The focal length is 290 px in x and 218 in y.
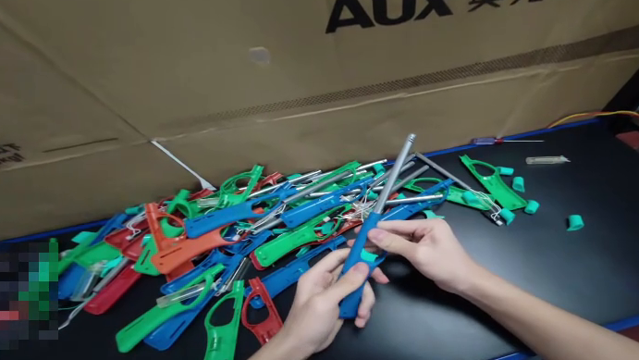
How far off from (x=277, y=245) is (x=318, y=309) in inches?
6.27

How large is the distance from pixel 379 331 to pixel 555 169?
414mm

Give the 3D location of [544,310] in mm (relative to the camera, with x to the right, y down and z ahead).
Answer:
(203, 156, 219)

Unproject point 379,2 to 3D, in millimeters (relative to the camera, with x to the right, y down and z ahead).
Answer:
(59, -217, 293)

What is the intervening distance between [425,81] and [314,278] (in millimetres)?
340

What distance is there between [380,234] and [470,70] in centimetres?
30.5

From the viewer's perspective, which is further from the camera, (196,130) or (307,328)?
(196,130)

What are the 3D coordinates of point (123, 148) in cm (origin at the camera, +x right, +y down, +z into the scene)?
(-23.1, -4.6, 42.5)

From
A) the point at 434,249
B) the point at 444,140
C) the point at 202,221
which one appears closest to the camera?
the point at 434,249

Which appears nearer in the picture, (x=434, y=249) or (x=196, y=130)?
(x=434, y=249)

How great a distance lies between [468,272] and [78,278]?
1.624 feet

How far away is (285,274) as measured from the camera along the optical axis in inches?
14.94

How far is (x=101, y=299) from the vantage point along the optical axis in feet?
1.400

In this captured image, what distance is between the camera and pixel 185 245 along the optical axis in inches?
15.92

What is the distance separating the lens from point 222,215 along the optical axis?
41.2 centimetres

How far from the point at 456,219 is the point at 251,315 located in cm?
31.5

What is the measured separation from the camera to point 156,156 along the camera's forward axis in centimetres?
43.7

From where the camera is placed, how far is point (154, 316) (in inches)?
14.48

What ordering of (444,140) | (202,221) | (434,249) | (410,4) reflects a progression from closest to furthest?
(434,249) < (410,4) < (202,221) < (444,140)

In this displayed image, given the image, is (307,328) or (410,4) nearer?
(307,328)

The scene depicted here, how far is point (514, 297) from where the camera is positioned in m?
0.229

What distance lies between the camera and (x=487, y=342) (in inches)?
10.67

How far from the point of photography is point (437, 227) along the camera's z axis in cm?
28.0
